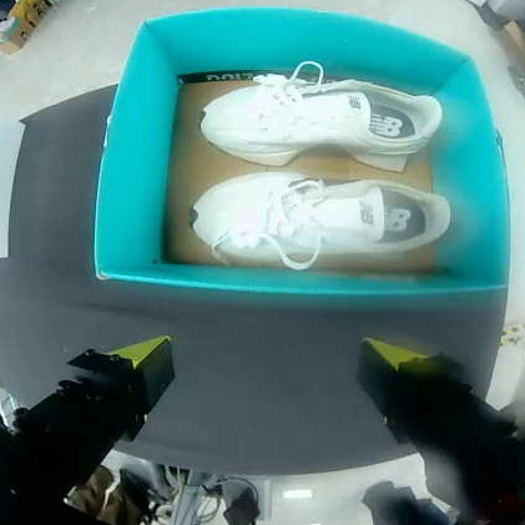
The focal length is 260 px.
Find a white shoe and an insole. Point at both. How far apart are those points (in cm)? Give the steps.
White shoe: pixel (266, 216), depth ≈ 25.8 cm
Insole: pixel (390, 122), depth ≈ 29.1 cm
Difference in the image plane ≈ 21.0 cm
Depth difference = 29.1 - 25.8 = 3.3 cm
Distance = sqrt(difference in the image plane^2 + depth difference^2) = sqrt(21.0^2 + 3.3^2) = 21.3 cm
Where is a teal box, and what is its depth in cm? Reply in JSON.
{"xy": [235, 39], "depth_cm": 23.9}
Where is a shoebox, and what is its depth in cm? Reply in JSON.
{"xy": [198, 166], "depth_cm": 33.7}
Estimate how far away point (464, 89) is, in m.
0.218
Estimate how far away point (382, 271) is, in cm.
33.2
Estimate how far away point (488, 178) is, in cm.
21.2
